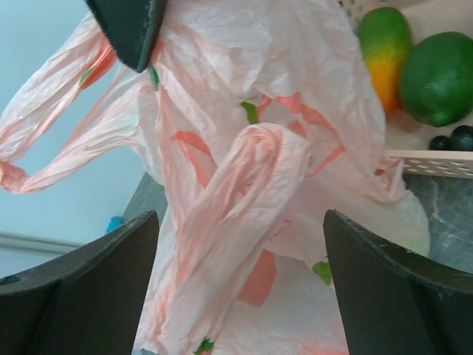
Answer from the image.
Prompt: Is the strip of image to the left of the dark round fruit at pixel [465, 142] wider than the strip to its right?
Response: Yes

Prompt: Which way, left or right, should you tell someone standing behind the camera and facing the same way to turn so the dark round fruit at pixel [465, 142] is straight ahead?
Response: Right

